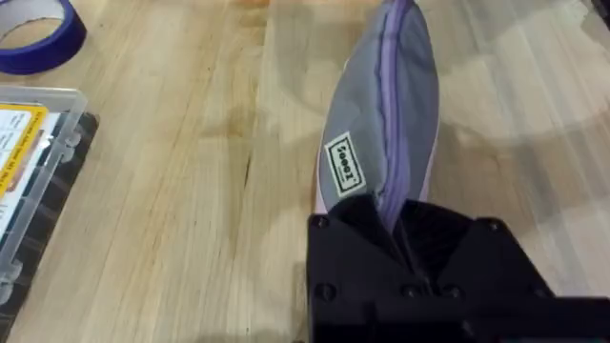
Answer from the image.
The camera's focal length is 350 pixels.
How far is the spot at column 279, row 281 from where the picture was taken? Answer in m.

Around 0.242 metres.

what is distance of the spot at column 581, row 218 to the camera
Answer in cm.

Around 26.9 centimetres.

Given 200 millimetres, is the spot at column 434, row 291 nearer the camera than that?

Yes.

